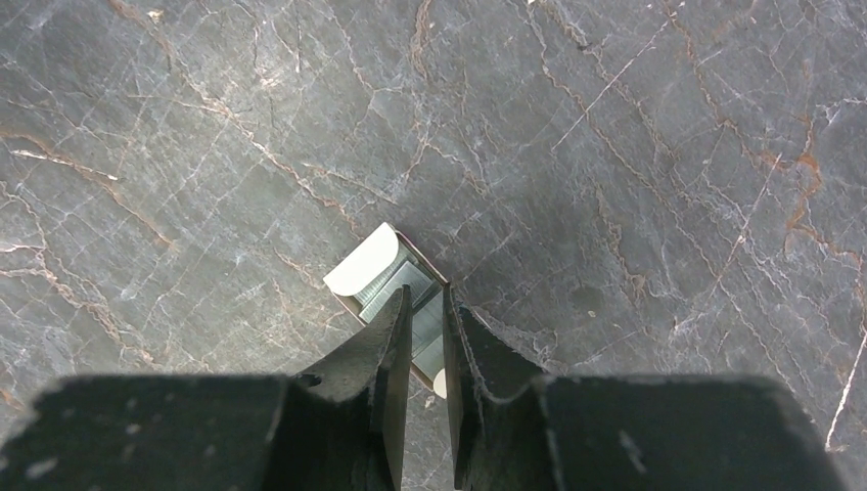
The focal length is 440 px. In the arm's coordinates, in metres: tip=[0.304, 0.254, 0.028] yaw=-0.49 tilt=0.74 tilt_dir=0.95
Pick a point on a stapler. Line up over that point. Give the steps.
Stapler: pixel (370, 264)
Spot straight below the gripper: (424, 290)
Error right in the image ≈ -0.019 m
Error up in the image ≈ 0.010 m
Image right, in the arm's axes = (cos(yaw), sin(yaw)) = (cos(-0.49), sin(-0.49)) = (0.882, -0.471)
Image up, in the arm's axes = (-sin(yaw), cos(yaw)) = (0.471, 0.882)
Move = error right · image right + error up · image up = -0.019 · (0.882, -0.471) + 0.010 · (0.471, 0.882) = (-0.012, 0.018) m
Goal = tip + move = (0.304, 0.254) + (-0.012, 0.018) = (0.292, 0.272) m
Length of the move = √((-0.012)² + 0.018²) = 0.022 m
Lined up to begin with (within 0.02 m)? 0.022 ≥ 0.02, so no
